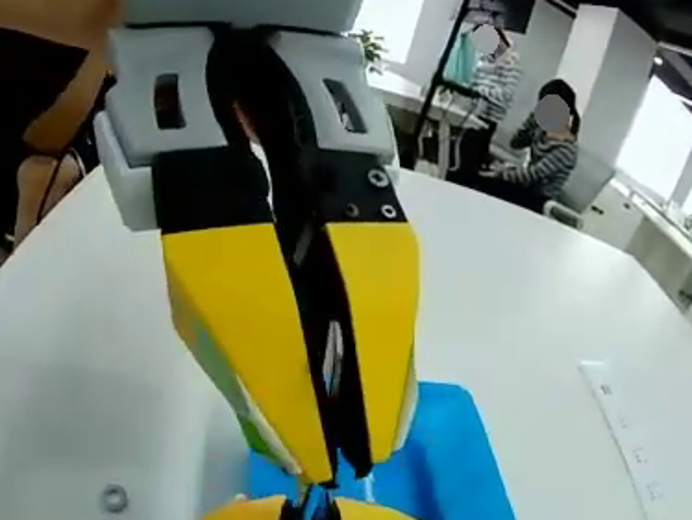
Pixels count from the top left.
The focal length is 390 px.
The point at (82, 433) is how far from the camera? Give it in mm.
162 mm.
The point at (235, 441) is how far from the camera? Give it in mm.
193 mm.
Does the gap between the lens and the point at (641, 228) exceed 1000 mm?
Yes.
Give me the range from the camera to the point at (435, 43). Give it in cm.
375.5 cm.
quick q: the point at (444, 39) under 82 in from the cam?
No.
